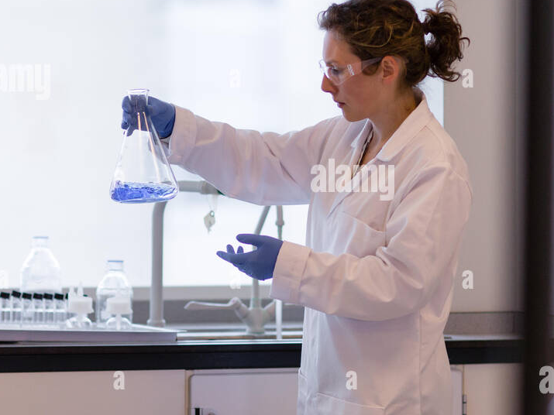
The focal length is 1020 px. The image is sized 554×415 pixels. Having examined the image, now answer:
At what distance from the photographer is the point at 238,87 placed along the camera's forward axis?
8.62 ft

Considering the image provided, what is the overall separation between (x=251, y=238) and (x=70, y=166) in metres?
1.21

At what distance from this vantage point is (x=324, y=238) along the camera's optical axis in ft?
5.46

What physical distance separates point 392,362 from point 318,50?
1289mm

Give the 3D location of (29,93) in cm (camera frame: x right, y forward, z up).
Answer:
(-60, 254, 28)

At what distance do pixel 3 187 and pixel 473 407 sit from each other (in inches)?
48.7

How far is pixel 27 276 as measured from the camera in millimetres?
2312

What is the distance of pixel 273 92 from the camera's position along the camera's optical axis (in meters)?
2.64

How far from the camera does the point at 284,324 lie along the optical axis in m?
2.60

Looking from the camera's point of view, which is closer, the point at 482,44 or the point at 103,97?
the point at 482,44

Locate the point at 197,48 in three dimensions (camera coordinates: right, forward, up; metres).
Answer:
(-0.20, 2.62, 0.40)

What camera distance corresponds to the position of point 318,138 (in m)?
1.82

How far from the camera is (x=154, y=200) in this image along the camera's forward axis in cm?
157

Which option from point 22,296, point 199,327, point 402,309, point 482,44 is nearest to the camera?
point 482,44

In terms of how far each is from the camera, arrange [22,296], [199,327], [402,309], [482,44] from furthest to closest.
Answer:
[199,327] → [22,296] → [402,309] → [482,44]

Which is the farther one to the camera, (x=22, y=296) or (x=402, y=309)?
(x=22, y=296)

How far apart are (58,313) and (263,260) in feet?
2.58

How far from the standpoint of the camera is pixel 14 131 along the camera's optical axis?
253 cm

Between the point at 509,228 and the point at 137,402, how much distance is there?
1728 mm

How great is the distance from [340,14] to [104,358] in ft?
2.68

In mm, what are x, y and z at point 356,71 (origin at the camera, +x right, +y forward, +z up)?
(123, 1570, 210)

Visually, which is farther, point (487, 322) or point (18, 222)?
point (18, 222)

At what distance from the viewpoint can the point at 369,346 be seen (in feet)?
5.11
